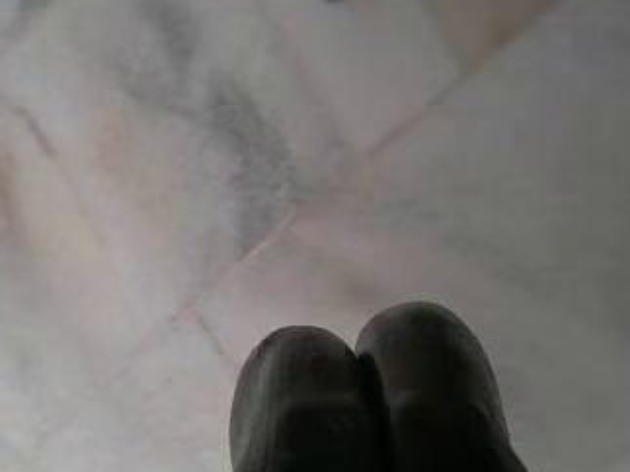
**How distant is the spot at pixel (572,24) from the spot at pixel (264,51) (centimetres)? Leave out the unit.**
26.3

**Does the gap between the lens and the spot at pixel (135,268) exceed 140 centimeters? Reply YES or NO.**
NO

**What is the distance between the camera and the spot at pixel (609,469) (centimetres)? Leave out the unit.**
62.7

